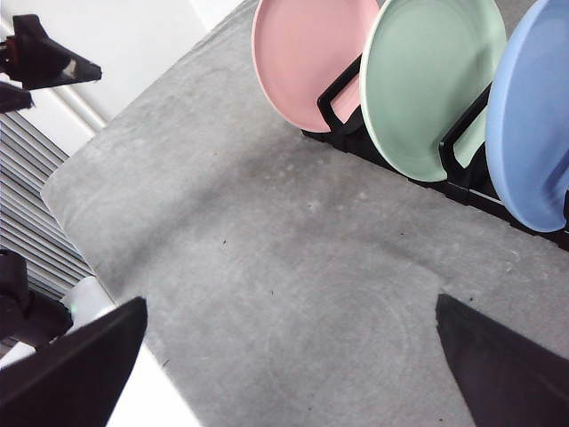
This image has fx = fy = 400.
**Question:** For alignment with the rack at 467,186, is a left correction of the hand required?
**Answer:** No.

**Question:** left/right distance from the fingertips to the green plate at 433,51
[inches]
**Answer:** Right: 5.6in.

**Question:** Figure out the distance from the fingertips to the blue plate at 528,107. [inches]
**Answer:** Approximately 11.8in.

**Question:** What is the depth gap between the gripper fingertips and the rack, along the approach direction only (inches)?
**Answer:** Approximately 11.2in.

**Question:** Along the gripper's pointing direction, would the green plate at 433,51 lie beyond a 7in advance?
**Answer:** Yes.

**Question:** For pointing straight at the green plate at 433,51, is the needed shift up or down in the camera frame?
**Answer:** Up.

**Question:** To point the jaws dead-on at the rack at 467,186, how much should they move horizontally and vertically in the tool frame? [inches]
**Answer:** Right: 7.0in; down: 2.0in.

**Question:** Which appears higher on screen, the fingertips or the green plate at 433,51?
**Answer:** The green plate at 433,51.

